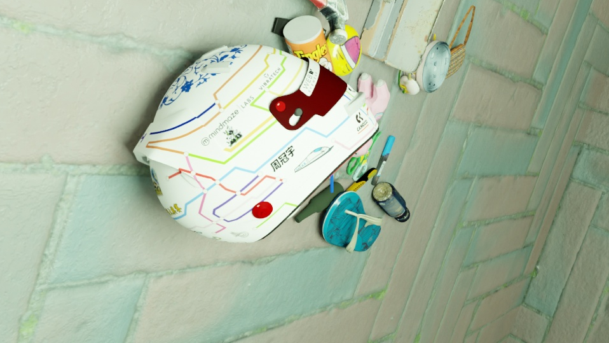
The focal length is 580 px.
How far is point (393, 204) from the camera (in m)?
1.369
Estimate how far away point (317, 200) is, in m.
1.153
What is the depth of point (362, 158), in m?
1.270
